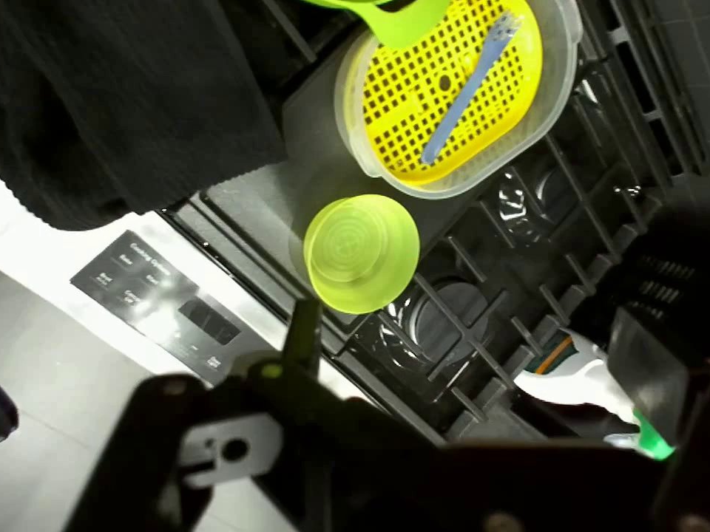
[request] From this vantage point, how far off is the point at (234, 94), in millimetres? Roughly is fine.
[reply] roughly 391 millimeters
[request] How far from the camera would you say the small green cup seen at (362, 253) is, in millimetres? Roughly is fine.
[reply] roughly 567 millimeters
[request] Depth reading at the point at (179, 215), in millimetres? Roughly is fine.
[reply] roughly 486 millimeters
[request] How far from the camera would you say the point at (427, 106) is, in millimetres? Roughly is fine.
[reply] roughly 530 millimeters
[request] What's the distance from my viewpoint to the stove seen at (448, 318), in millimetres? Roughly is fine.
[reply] roughly 688 millimeters
